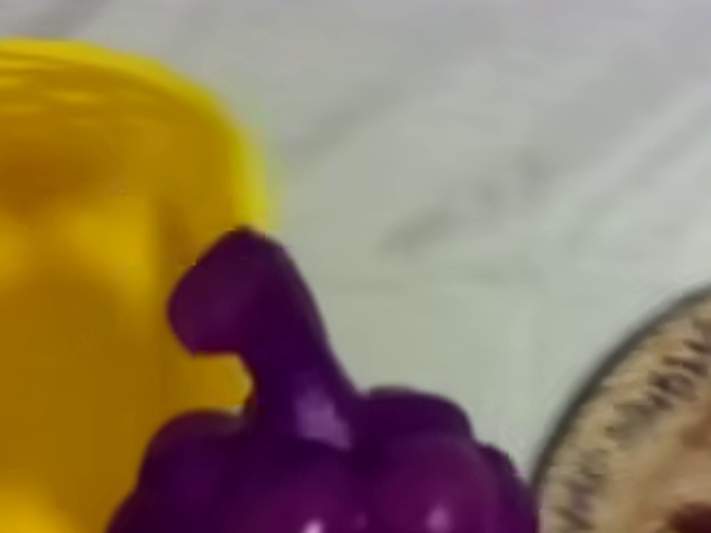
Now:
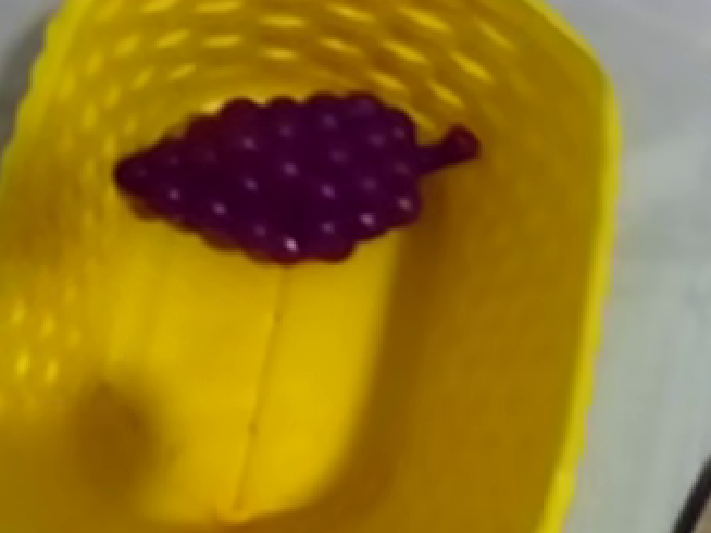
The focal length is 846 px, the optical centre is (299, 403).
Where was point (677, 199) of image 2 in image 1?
[463, 166]
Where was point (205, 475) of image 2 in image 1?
out of view
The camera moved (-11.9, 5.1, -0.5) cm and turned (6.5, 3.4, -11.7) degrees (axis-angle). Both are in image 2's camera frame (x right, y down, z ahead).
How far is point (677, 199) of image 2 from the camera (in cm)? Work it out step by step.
Same point in image 1: (463, 166)
Lens distortion: too large to triangulate
Depth ≈ 37.5 cm
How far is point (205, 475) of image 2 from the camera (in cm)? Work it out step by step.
Same point in image 1: out of view, so can't triangulate
Depth ≈ 34.1 cm
